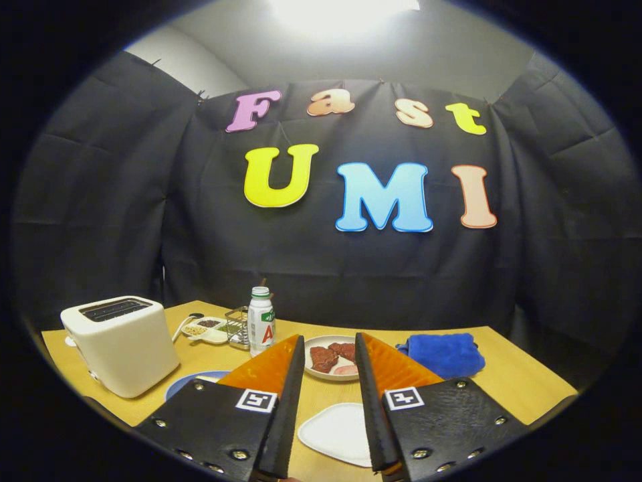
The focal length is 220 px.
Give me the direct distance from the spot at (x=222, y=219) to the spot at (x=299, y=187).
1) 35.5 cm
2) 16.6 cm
1
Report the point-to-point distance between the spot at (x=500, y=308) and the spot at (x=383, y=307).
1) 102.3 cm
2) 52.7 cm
2
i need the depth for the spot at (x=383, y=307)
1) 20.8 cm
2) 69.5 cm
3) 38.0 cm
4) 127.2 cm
2
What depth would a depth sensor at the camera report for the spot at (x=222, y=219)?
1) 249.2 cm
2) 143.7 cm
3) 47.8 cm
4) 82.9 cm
4
